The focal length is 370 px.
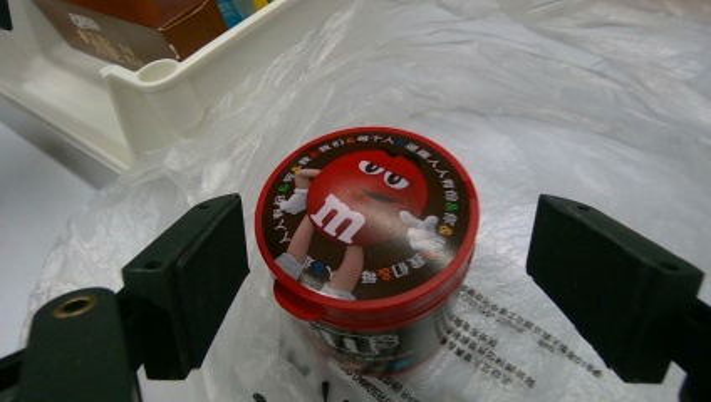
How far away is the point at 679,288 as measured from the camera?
0.06 m

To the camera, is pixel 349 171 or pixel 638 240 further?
pixel 349 171

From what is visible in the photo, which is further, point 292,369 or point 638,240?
point 292,369

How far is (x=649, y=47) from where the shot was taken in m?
0.17

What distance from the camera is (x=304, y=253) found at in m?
0.10

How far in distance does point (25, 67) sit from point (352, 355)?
0.39 m

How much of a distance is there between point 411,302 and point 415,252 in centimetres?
1.2

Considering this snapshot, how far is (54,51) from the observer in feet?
1.10

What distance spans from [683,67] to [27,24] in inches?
18.37

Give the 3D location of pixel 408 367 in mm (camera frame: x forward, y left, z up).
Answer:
(137, -20, -63)

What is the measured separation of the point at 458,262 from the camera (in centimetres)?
9.2

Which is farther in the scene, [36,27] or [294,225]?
[36,27]

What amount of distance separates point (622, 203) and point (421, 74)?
0.12 meters

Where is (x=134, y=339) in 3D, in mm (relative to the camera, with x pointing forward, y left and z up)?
(63, 38, -24)

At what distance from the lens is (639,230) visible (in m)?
0.17

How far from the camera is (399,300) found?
0.09 metres

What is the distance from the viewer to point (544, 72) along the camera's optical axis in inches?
7.97

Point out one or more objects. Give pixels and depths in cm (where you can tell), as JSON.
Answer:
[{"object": "crumpled clear plastic bag", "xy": [587, 108]}, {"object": "red lid", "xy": [369, 218], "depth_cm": 9.9}]
